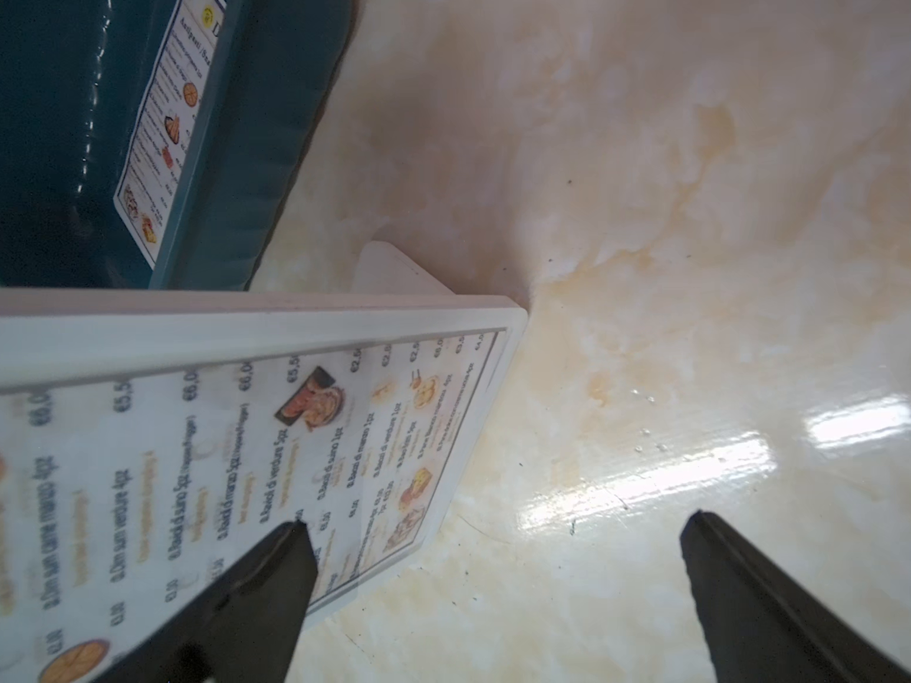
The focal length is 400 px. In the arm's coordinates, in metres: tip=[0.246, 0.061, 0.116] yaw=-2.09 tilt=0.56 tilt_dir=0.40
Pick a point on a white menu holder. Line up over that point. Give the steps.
White menu holder: pixel (157, 424)
Going straight down, the gripper lands at: (604, 397)
Gap right in the image: about -0.081 m
Gap up in the image: about 0.024 m, ignoring height (the point only appears below the landing spot because of the viewpoint)
Image right, in the arm's axes = (cos(yaw), sin(yaw)) = (cos(-2.09), sin(-2.09)) = (-0.496, -0.868)
Image up, in the arm's axes = (-sin(yaw), cos(yaw)) = (0.868, -0.496)
Move = gap right * image right + gap up * image up = -0.081 * (-0.496, -0.868) + 0.024 * (0.868, -0.496) = (0.061, 0.058) m
New position = tip + move = (0.246, 0.061) + (0.061, 0.058) = (0.307, 0.119) m
Length of the move = sqrt(0.061^2 + 0.058^2) = 0.084 m
Already lined up (within 0.02 m)? 0.084 >= 0.02, so no
